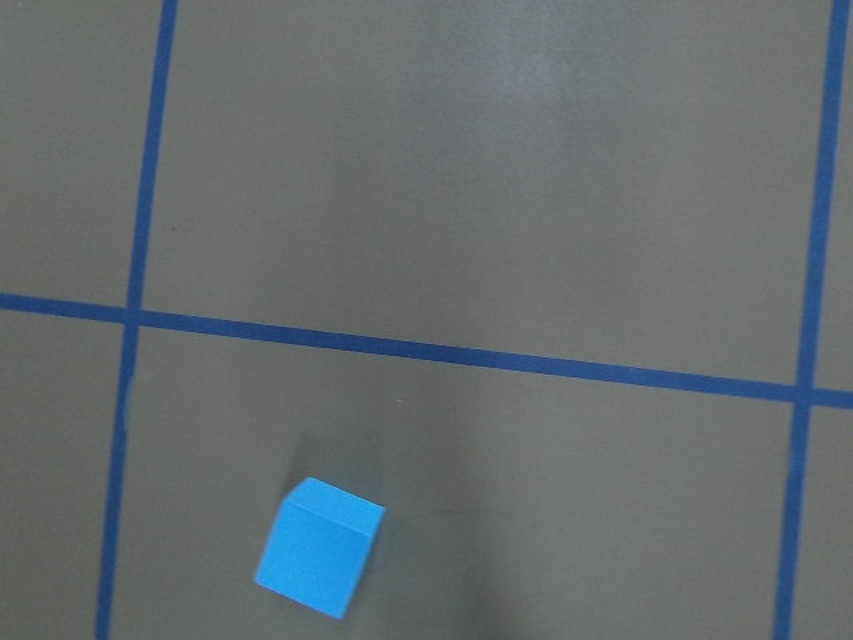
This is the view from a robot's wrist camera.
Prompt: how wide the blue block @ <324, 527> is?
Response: roughly 5.2 centimetres

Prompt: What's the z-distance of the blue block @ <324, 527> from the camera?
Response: Around 32.2 centimetres.

